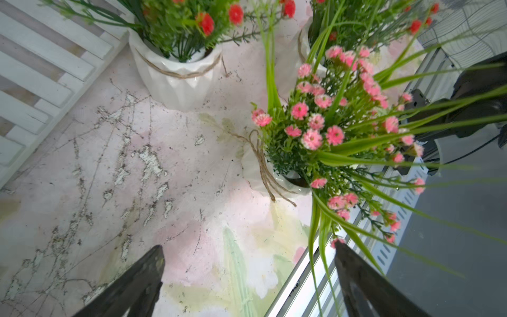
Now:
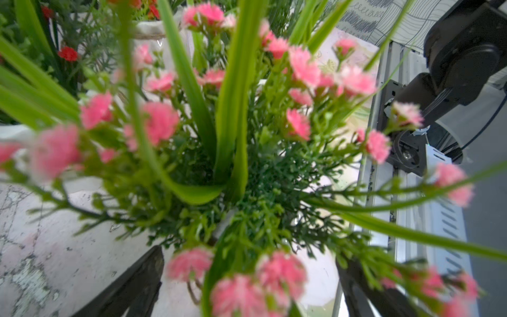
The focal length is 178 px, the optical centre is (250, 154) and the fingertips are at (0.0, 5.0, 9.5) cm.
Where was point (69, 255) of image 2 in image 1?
[171, 152]
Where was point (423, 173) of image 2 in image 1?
[404, 173]
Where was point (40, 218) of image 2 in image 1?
[150, 120]
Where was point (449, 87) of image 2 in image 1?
[456, 121]
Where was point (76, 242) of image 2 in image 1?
[175, 145]
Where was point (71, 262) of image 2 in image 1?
[173, 157]
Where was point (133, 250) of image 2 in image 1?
[209, 162]
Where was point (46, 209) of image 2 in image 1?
[153, 115]
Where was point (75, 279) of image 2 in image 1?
[175, 168]
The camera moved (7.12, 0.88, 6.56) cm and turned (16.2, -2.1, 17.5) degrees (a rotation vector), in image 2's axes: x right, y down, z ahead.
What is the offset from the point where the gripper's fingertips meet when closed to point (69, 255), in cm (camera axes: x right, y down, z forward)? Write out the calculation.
Same point in image 1: (171, 152)
Lens distortion: small
With the camera's turn undone = (171, 152) rotated by (-16.2, 2.1, -17.5) degrees = (185, 227)
Disparity in x = 185 - 69 = 116 px
Pixels from centre = 185 - 250 = -65 px
Depth = (focal length * move right - pixels from centre * move ahead) / disparity = (178 * 7.12 - (-65) * 6.56) / 116 = (1267.36 - (-426.4)) / 116 = 1693.76 / 116 = 14.6 cm
Right of the camera ~ -15.0 cm
Down from the camera ~ 7.8 cm
Offset = (right, down, depth) - fingertips = (-15.0, 7.8, 14.6) - (0.0, 5.0, 9.5) = (-15.0, 2.8, 5.1) cm
Would the fingertips close on that exact spot? no
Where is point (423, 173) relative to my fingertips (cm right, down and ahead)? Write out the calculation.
Same point in image 1: (404, 173)
Lens distortion: small
With the camera's turn undone = (404, 173) rotated by (-16.2, 2.1, -17.5) degrees = (428, 174)
Disparity in x = 428 - 423 = 5 px, too small to triangulate
Depth by eye ~ 23.4 cm
Right of the camera ~ 22.8 cm
Down from the camera ~ 2.3 cm
Offset = (right, down, depth) - fingertips = (22.8, 2.3, 23.4) - (0.0, 5.0, 9.5) = (22.8, -2.7, 13.9) cm
Would the fingertips close on that exact spot? no
